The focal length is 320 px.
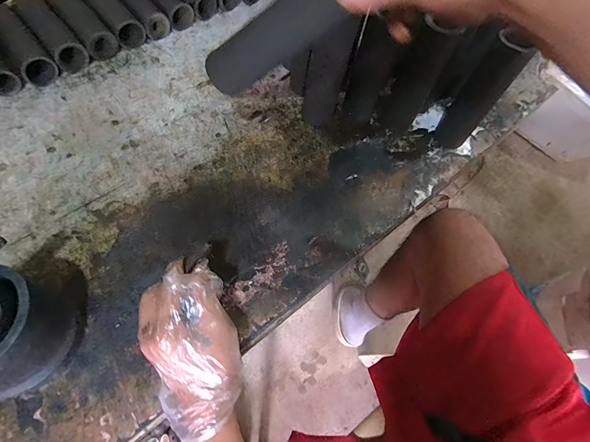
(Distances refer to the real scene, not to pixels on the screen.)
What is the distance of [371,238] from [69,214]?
42.4 centimetres

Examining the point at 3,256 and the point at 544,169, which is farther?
the point at 544,169

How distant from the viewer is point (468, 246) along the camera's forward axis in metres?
0.508

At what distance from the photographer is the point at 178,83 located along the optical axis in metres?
0.574

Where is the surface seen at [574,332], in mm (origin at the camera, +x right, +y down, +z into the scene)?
(482, 193, 584)

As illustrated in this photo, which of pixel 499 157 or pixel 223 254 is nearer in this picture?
pixel 223 254

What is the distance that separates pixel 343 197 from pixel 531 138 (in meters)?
0.915

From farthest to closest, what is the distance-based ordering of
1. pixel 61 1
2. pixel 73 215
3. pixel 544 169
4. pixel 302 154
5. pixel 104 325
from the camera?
pixel 544 169 → pixel 61 1 → pixel 302 154 → pixel 73 215 → pixel 104 325

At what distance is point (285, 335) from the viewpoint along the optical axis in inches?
35.70

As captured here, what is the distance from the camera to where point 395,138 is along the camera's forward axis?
0.560 m

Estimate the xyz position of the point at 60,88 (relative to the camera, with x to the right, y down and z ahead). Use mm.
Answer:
(-409, -232, 534)

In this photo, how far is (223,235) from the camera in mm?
440

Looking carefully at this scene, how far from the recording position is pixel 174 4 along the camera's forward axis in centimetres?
59.6

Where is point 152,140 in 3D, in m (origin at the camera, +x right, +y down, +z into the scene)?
(-0.231, -0.131, 0.507)

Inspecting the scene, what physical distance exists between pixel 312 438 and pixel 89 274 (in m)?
0.377

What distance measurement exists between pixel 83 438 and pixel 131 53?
612 mm

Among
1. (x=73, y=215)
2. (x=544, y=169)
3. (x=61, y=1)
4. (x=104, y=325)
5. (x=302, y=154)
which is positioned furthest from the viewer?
(x=544, y=169)

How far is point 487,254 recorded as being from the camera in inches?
19.73

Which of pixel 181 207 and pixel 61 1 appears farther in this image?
pixel 61 1

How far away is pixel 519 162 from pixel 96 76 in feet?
3.987

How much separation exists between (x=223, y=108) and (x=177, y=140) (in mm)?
104

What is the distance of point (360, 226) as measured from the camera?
0.469 meters

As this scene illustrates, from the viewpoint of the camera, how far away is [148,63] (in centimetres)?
58.5
